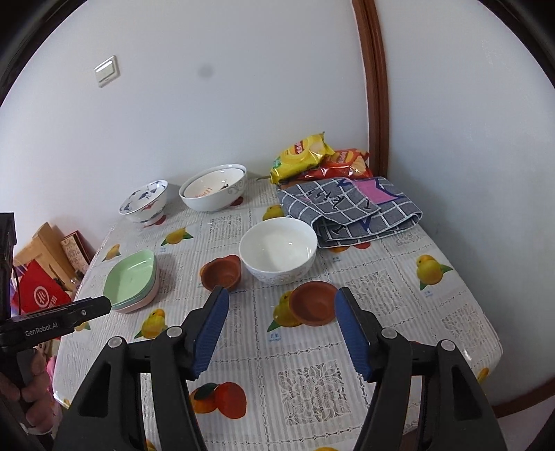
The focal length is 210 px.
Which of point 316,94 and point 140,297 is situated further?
point 316,94

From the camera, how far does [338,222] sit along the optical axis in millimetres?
382

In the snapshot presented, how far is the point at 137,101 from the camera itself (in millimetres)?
442

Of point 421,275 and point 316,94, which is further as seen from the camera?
point 316,94

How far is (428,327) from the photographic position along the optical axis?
0.233m

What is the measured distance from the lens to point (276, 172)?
0.552 m

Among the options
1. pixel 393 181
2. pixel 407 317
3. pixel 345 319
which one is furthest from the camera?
pixel 393 181

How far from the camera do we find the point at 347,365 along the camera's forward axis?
225mm

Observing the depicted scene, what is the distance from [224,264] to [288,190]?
218mm

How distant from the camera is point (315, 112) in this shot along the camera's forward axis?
0.574m

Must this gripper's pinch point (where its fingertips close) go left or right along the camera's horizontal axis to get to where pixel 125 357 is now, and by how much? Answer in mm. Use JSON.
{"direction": "left", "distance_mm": 59}

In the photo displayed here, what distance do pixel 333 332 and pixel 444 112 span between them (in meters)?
0.509

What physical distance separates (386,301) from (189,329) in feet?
0.949

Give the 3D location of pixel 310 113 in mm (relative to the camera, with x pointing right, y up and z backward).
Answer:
(88, 375, -575)

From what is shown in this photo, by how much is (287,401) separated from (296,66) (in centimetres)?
74.5

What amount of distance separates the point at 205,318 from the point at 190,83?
647mm

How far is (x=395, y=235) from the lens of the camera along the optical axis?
0.376 meters

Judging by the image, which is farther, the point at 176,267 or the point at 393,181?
the point at 393,181

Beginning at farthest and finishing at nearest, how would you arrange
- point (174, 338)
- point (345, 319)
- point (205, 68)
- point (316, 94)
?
point (316, 94) > point (205, 68) > point (345, 319) > point (174, 338)

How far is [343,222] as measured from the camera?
1.248ft

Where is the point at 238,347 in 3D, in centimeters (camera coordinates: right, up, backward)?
(-6.1, -15.5, -26.5)

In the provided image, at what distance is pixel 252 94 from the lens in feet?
1.690

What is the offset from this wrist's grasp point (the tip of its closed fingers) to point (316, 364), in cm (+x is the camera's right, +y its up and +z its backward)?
(4.3, -12.5, -10.5)

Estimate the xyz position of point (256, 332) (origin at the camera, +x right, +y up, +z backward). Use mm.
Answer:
(-36, -137, -281)

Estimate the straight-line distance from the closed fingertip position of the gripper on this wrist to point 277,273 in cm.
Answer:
15.9

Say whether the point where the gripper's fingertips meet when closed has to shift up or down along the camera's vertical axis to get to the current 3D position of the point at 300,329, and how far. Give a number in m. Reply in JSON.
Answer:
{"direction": "down", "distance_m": 0.092}

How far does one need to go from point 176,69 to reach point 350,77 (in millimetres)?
526
